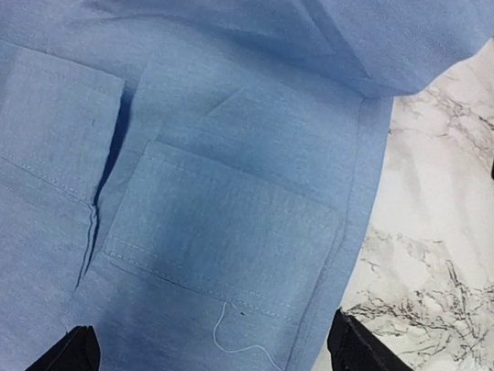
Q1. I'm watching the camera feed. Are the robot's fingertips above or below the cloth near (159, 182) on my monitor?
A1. Below

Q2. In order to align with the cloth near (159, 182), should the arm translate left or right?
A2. Left

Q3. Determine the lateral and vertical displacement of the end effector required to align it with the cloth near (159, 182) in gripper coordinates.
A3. Left by 0.8 inches / up by 1.0 inches

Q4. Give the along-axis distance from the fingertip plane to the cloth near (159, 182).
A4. 2.6 inches

